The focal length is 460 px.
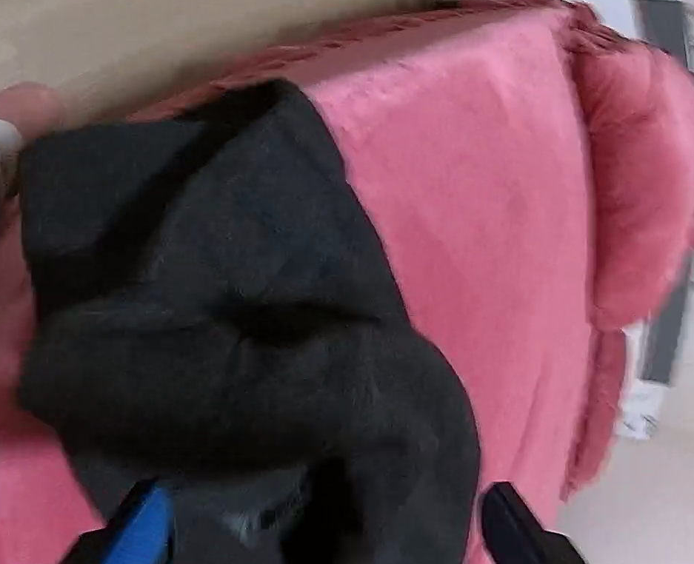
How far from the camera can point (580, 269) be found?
969 millimetres

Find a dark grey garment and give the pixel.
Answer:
(238, 317)

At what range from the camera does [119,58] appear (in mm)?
577

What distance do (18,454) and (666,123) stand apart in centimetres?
124.8

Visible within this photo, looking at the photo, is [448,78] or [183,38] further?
[183,38]

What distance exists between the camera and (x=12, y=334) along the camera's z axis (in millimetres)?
132

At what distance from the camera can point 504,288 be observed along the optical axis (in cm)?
49.0

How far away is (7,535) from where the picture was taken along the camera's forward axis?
0.362 feet

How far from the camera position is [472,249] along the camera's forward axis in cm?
41.2

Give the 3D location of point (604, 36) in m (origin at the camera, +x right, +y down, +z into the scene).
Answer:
(0.658, -0.664, 0.920)

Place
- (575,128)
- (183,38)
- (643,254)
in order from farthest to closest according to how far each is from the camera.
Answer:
(643,254)
(575,128)
(183,38)

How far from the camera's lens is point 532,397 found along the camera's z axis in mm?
672

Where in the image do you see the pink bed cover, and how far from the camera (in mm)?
[475, 197], 419 mm

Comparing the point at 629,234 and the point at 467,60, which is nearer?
the point at 467,60

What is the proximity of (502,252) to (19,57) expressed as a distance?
669 mm

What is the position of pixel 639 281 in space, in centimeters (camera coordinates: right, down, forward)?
(83.1, -3.4, 110.9)

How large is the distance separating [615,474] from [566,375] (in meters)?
1.846

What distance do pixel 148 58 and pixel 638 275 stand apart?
126.0 centimetres

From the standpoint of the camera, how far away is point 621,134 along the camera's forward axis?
901 mm
